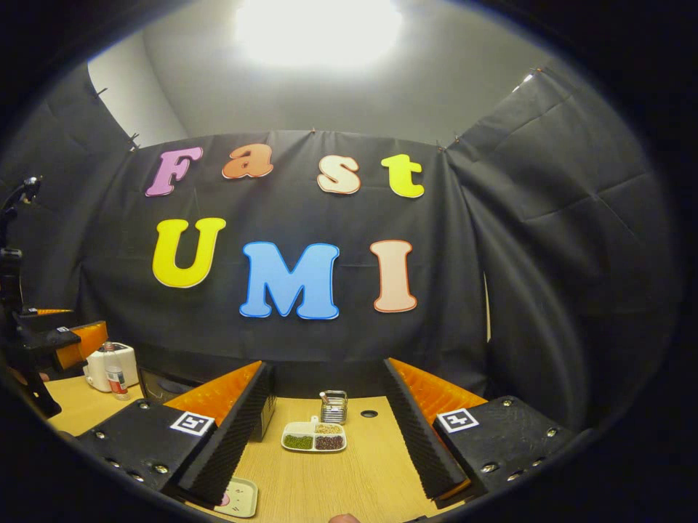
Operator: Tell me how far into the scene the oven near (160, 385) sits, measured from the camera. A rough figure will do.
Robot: Roughly 13 in from the viewpoint.
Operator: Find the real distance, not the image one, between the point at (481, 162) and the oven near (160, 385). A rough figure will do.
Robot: Looks like 55 in.
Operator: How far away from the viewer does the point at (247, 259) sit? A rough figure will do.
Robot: The camera is 29 in from the point at (247, 259).
